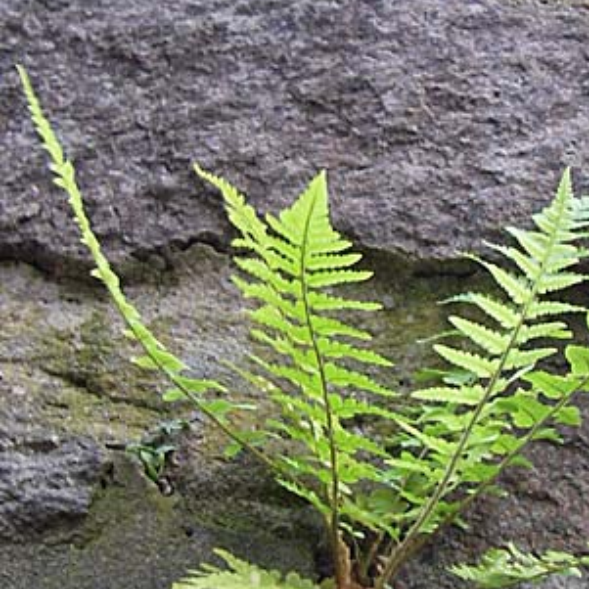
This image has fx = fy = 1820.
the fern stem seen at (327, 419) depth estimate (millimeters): 738
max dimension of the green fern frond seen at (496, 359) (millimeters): 179
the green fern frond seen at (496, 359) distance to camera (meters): 0.75
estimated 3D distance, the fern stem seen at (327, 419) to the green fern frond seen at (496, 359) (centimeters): 7
